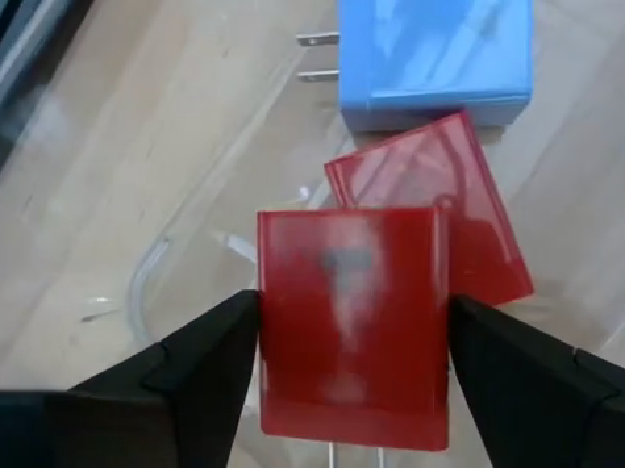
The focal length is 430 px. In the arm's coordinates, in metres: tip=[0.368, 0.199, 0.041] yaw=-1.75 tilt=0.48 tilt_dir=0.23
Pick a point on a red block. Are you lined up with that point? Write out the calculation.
Red block: at (346, 322)
Spot straight below the gripper: (351, 310)
Error right in the image ≈ 0.000 m
Error up in the image ≈ -0.002 m
Image right, in the arm's axes = (cos(yaw), sin(yaw)) = (cos(-1.75), sin(-1.75)) = (-0.178, -0.984)
Image up, in the arm's axes = (-sin(yaw), cos(yaw)) = (0.984, -0.178)
Move = error right × image right + error up × image up = 0.000 × (-0.178, -0.984) + (-0.002) × (0.984, -0.178) = (-0.002, 0.000) m
New position = tip + move = (0.368, 0.199) + (-0.002, 0.000) = (0.366, 0.199) m
Length of the move = √((-0.002)² + 0.000²) = 0.002 m
Lined up (within 0.02 m)? 0.002 < 0.02, so yes
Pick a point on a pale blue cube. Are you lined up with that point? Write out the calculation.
Pale blue cube: at (433, 54)
Spot straight below the gripper: (351, 310)
Error right in the image ≈ 0.023 m
Error up in the image ≈ 0.073 m
Image right, in the arm's axes = (cos(yaw), sin(yaw)) = (cos(-1.75), sin(-1.75)) = (-0.178, -0.984)
Image up, in the arm's axes = (-sin(yaw), cos(yaw)) = (0.984, -0.178)
Move = error right × image right + error up × image up = 0.023 × (-0.178, -0.984) + 0.073 × (0.984, -0.178) = (0.068, -0.036) m
New position = tip + move = (0.368, 0.199) + (0.068, -0.036) = (0.436, 0.163) m
Length of the move = √(0.068² + (-0.036)²) = 0.077 m
Lined up (within 0.02 m)? 0.077 ≥ 0.02, so no
